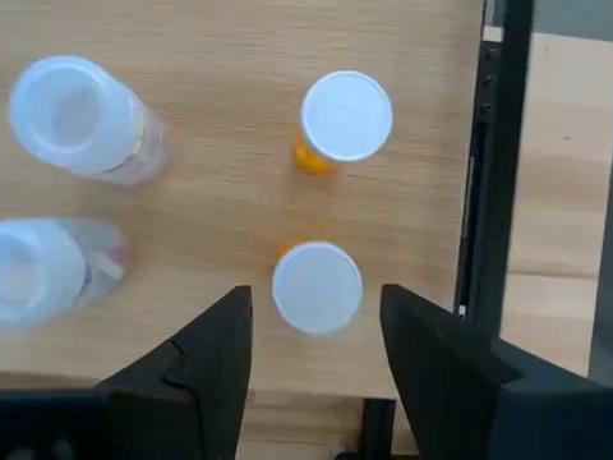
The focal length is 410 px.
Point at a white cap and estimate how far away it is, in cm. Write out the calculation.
Location: (317, 276)
Edges: (272, 287), (362, 287)
Apparent size = 362 - 272 = 90 px
Real size ≈ 2.6 cm
Depth = focal length · real size / apparent size = 410 · 2.6 / 90 = 11.8 cm
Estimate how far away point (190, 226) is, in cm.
17.8
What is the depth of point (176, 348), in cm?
7.0
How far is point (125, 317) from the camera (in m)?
0.178
